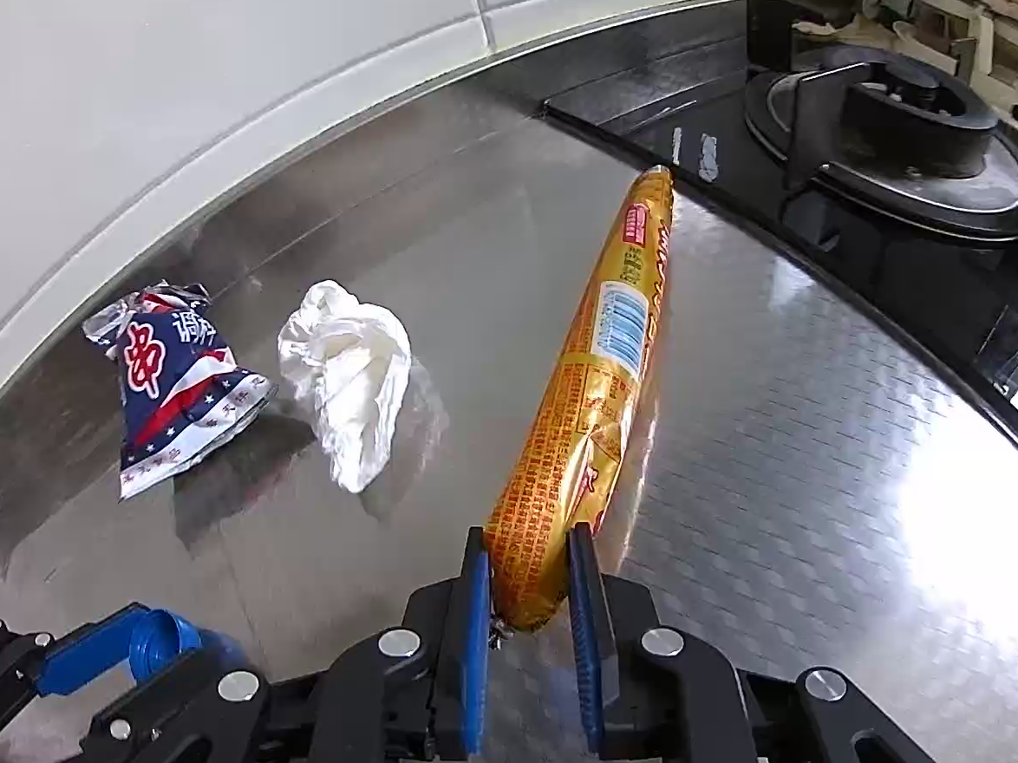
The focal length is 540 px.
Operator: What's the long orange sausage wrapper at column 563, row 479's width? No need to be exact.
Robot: ~25mm
